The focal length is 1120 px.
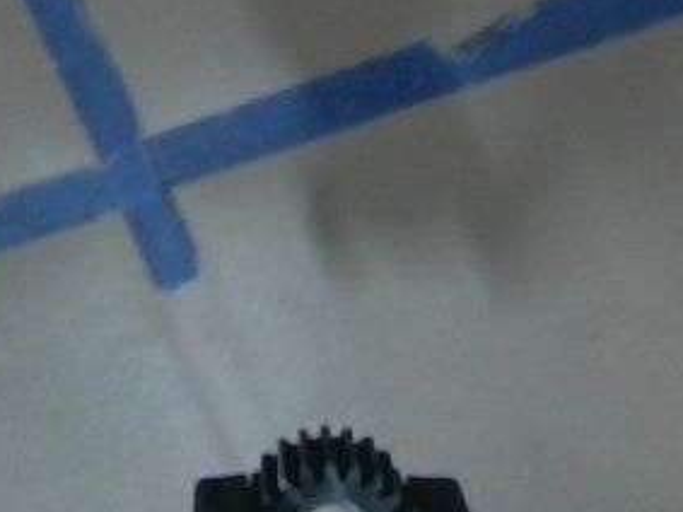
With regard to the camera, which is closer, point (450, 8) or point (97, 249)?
point (450, 8)

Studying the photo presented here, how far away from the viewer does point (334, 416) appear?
208 millimetres

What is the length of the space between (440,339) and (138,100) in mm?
67

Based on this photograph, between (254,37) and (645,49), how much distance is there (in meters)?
0.062

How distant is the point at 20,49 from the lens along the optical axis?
0.598 ft

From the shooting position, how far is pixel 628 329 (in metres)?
0.198

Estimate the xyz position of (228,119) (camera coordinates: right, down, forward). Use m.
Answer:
(-0.019, -0.023, 0.186)

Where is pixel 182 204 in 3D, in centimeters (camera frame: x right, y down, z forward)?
(-2.7, -0.9, 19.2)

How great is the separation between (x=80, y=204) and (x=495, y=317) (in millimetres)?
75

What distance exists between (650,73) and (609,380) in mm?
55

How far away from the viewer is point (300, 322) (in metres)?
0.201

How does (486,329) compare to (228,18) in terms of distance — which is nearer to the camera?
(228,18)

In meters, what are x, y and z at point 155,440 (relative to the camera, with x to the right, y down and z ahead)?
(-0.035, 0.034, 0.212)

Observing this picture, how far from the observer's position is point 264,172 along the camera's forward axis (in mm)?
189

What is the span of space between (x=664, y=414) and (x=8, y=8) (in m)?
0.132

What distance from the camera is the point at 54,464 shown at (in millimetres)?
216

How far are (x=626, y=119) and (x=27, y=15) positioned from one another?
0.099 metres

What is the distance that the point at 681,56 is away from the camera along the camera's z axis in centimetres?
17.8

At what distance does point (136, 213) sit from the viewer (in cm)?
19.3

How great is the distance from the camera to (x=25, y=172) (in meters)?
0.191
